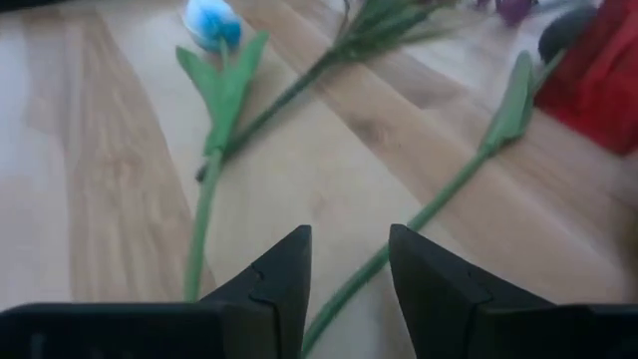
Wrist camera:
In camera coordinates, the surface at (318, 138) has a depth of 0.167 metres.
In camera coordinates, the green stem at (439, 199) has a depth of 0.139 metres.
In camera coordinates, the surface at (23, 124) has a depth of 0.178 metres.
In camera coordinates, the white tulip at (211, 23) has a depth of 0.210 metres.
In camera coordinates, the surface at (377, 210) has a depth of 0.136 metres.
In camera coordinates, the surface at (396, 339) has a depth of 0.103 metres.
